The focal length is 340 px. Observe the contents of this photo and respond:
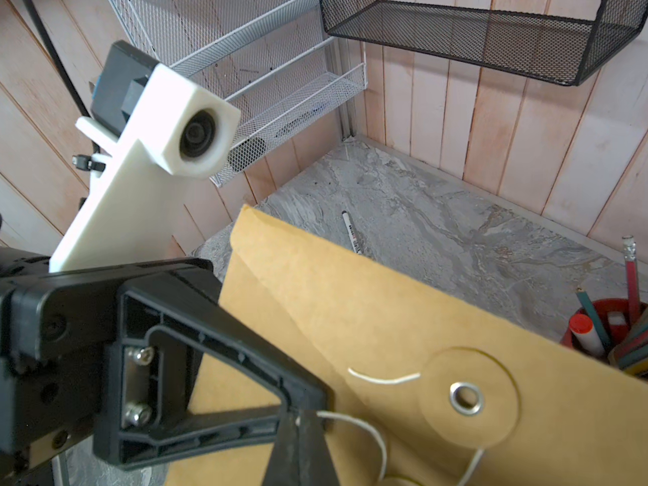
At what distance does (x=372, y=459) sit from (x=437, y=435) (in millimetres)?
21

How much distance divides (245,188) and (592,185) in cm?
56.9

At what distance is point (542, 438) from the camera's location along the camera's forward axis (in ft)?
0.273

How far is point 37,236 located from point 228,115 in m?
0.550

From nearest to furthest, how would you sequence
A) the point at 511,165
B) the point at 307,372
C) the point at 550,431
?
the point at 550,431
the point at 307,372
the point at 511,165

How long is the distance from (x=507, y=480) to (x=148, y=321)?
4.49 inches

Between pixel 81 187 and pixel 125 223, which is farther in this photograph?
pixel 81 187

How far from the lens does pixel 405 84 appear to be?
25.05 inches

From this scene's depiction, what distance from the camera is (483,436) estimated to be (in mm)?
88

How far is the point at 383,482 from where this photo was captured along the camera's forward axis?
3.90 inches

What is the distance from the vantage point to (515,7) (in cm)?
42.5

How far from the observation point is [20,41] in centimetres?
38.9

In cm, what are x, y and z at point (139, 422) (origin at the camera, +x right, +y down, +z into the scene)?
(-6.4, 5.8, 11.3)

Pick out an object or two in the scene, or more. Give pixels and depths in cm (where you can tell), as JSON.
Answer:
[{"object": "file bag", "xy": [360, 309], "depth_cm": 10.0}, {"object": "counter", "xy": [439, 235], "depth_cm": 54.8}, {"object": "thin white string", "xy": [378, 436]}]

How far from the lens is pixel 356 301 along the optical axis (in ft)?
0.330

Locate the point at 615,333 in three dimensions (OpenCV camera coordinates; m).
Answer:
(0.252, 0.073, 0.311)

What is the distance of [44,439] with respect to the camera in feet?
0.341

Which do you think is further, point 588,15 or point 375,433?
point 588,15
